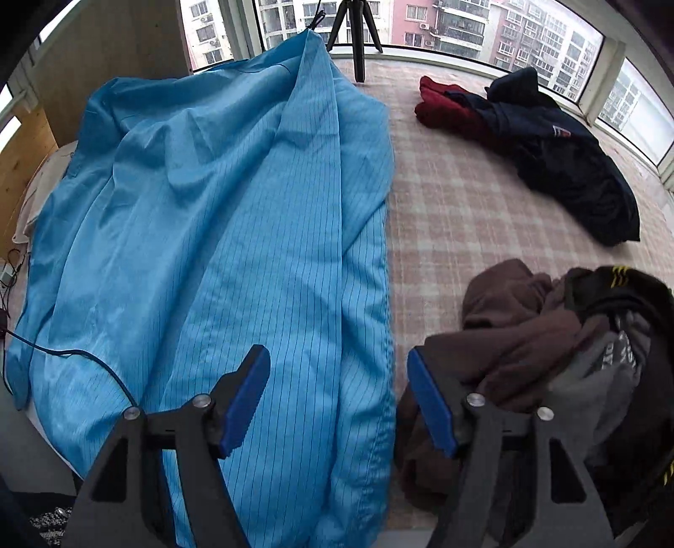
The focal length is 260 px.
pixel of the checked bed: 463,202
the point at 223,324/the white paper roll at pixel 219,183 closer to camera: Not visible.
